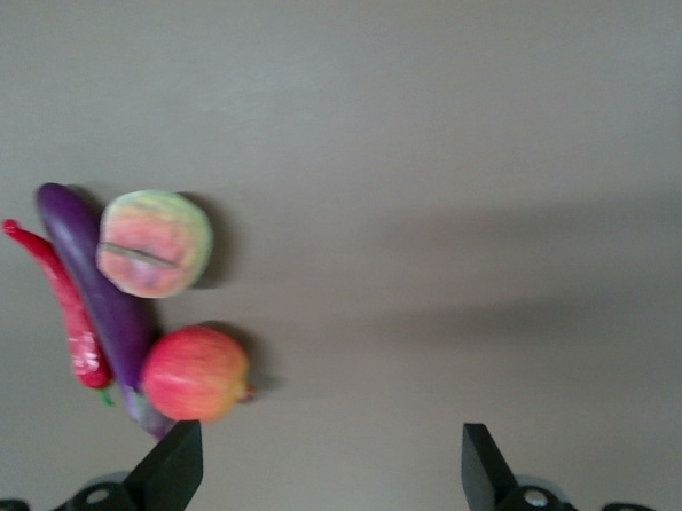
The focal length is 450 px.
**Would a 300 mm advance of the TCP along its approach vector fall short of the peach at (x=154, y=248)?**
no

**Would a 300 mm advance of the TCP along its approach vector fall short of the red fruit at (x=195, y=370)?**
no

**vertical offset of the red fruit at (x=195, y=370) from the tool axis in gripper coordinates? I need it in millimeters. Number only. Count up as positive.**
-33

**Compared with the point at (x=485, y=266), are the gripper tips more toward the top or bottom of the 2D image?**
bottom

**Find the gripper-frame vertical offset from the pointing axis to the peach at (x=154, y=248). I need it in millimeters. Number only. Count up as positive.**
59

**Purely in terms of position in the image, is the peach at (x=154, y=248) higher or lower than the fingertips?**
higher

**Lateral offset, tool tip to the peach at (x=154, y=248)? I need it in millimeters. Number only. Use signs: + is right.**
-134

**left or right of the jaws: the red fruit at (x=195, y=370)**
left

